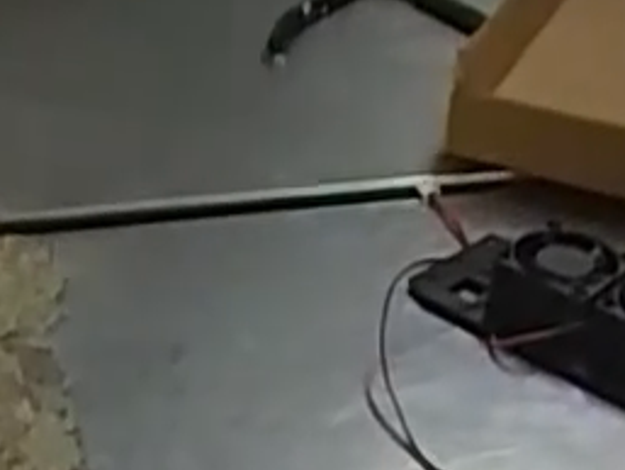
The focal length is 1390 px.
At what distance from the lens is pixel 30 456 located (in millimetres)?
439

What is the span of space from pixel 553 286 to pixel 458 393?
5.3 cm

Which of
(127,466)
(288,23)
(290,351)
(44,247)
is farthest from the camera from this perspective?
(288,23)

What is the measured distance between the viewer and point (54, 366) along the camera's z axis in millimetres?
480

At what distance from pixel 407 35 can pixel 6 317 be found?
0.329 m

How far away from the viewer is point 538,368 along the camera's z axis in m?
0.489

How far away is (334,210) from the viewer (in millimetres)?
573

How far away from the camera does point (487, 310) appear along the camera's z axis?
0.511 metres

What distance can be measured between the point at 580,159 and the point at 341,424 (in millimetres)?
173

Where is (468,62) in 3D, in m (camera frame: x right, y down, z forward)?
(0.070, -0.078, 0.630)

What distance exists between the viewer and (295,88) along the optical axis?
755mm

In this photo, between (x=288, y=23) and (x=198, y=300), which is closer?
(x=198, y=300)

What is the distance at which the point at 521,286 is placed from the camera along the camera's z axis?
50.2cm

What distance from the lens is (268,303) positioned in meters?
0.518

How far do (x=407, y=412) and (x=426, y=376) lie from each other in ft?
0.070

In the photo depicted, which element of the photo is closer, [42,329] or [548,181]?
[42,329]

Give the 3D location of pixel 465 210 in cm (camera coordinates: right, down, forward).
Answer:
(6.3, -1.0, 58.0)

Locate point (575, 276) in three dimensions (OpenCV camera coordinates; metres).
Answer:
(0.092, 0.015, 0.496)

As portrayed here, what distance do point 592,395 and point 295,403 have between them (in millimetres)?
100

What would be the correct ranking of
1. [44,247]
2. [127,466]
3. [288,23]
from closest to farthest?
[127,466] → [44,247] → [288,23]

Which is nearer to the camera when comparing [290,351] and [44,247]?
[290,351]

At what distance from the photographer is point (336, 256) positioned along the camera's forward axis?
541 mm

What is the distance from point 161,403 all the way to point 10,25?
572 mm
